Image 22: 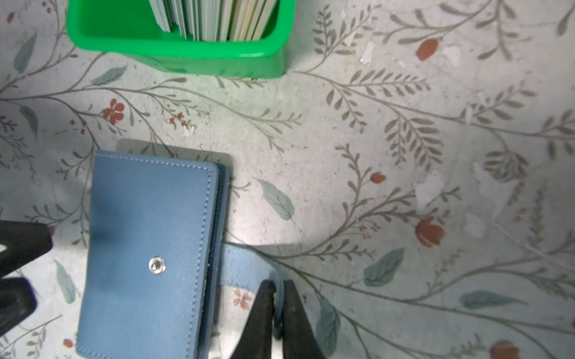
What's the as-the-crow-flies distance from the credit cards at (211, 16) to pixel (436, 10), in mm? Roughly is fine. 104 mm
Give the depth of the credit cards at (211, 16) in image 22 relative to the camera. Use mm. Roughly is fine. The credit cards at (211, 16) in image 22 sits about 87 mm away.
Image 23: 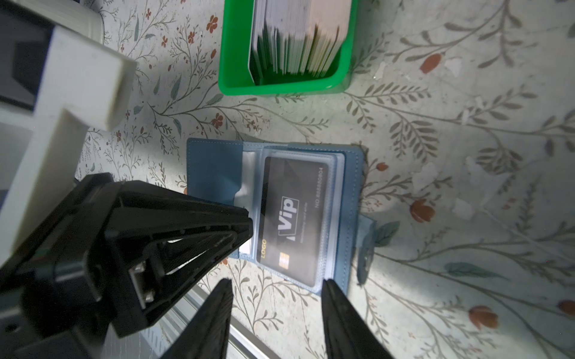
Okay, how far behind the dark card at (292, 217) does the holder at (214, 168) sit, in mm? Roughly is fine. 29 mm more distance.
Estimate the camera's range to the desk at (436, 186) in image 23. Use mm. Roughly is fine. Depth: 115 mm.
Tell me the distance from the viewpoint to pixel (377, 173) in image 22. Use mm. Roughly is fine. That's 102 mm.
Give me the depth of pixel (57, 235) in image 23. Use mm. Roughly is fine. The camera is 87 mm from pixel (57, 235) in image 23.
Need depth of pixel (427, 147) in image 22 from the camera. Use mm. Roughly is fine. Roughly 99 mm.
